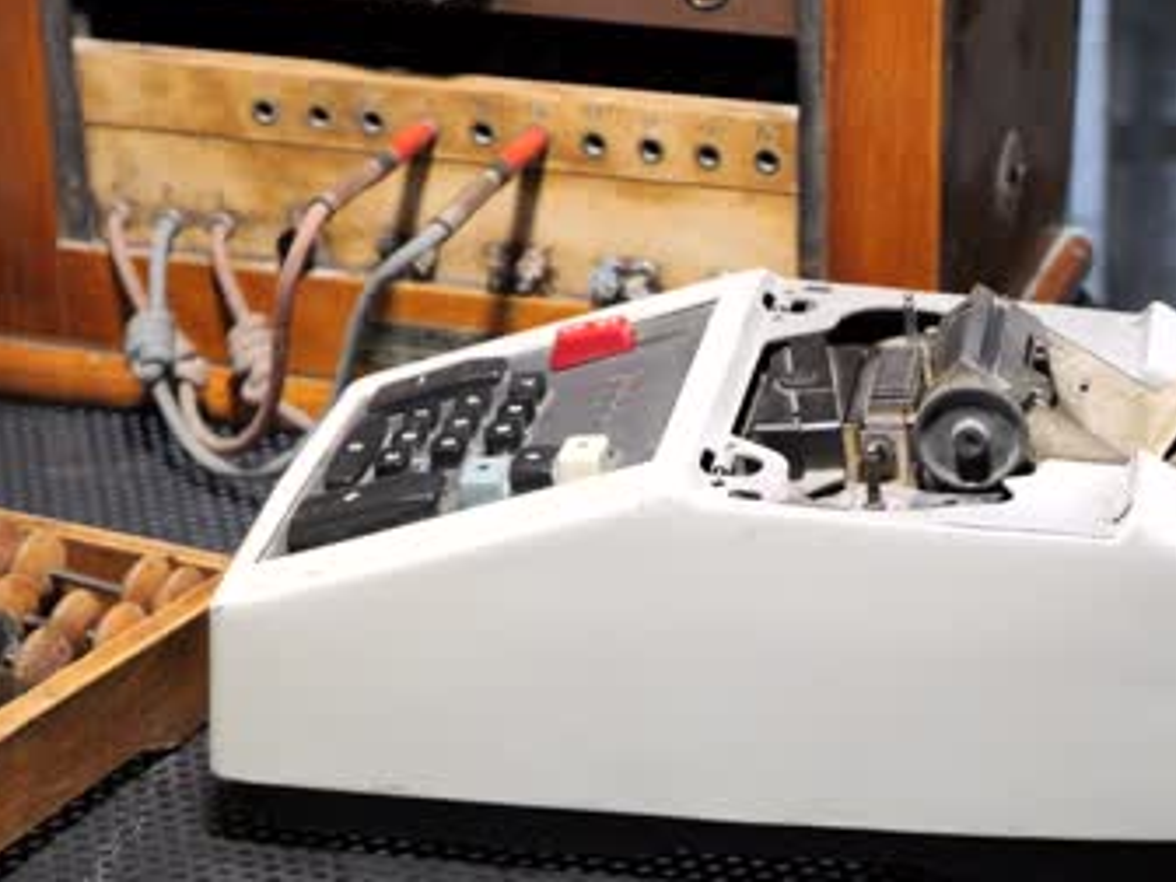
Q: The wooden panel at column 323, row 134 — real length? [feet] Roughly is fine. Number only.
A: 1
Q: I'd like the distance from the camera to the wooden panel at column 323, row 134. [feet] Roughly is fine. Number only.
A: 5
